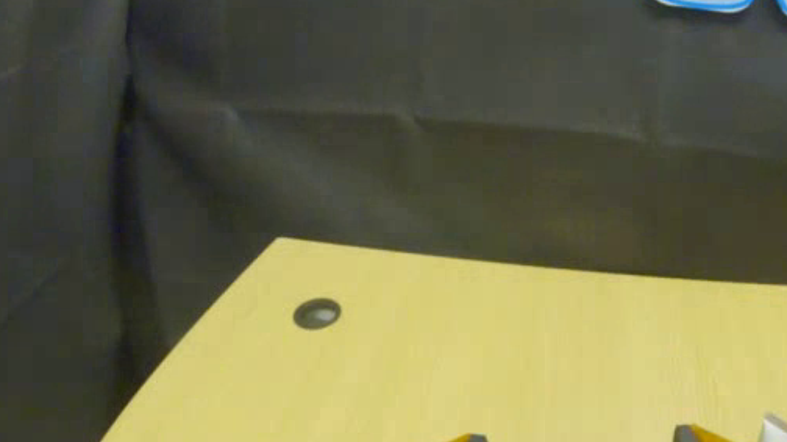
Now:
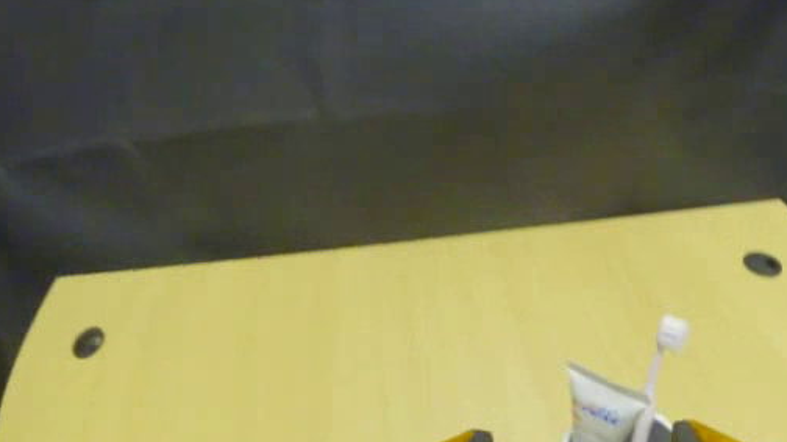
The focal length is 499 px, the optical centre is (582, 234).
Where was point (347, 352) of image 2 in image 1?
[619, 375]
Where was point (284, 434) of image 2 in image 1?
out of view
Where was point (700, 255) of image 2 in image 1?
out of view
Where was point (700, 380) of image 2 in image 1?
out of view
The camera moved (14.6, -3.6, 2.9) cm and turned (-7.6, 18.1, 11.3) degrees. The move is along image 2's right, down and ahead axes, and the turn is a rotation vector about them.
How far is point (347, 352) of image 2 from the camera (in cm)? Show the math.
Match in image 1: (619, 375)
Lens distortion: too large to triangulate
Depth ≈ 45.3 cm
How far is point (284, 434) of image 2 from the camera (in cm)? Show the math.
Match in image 1: out of view, so can't triangulate
Depth ≈ 35.8 cm
